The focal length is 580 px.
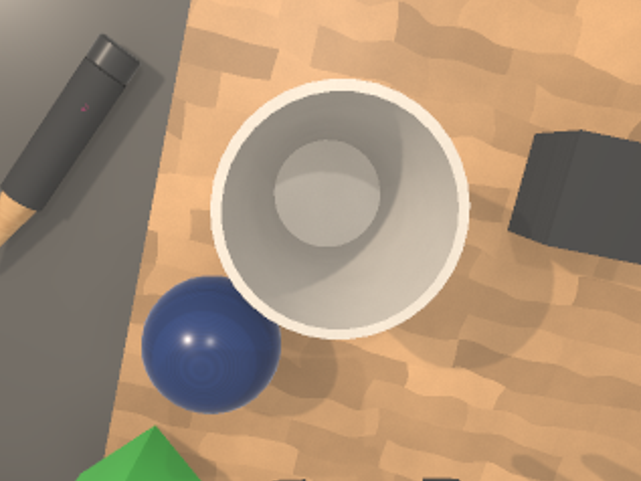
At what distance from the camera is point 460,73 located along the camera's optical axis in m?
0.242

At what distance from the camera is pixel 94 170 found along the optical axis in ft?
0.799

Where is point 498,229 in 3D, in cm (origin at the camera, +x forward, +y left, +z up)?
(25.1, -7.6, 0.3)

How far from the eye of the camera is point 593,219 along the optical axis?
0.210 metres

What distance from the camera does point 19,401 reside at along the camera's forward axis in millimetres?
257

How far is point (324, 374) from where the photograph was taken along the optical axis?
0.258 m

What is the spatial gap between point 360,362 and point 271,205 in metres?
0.082

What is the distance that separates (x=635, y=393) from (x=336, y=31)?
0.208 metres

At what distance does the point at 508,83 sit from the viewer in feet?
0.797

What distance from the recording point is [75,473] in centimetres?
26.3

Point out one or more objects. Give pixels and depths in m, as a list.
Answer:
- cup (340,209): 0.244 m
- marker (59,140): 0.225 m
- cube (599,195): 0.209 m
- ball (209,346): 0.199 m

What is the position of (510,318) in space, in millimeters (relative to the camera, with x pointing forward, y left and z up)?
(257, -85, -36)

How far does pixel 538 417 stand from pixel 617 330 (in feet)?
0.173

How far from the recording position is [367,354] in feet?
0.845
